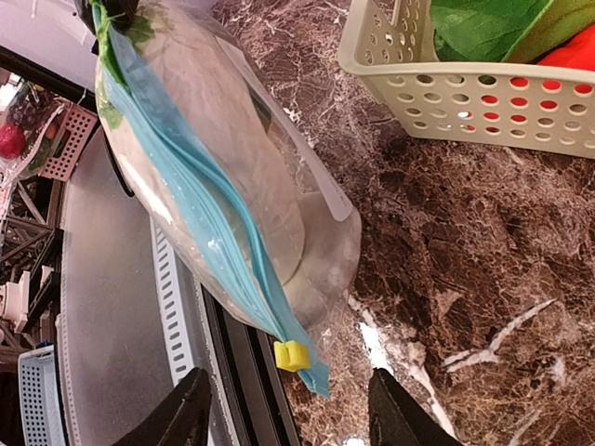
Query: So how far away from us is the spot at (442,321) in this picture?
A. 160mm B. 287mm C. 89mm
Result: A
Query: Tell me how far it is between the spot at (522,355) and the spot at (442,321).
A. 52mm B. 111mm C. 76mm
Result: A
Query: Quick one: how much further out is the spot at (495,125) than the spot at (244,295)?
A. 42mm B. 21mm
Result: A
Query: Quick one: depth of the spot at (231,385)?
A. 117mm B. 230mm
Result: B
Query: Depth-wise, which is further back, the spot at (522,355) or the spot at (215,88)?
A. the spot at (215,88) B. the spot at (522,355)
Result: B
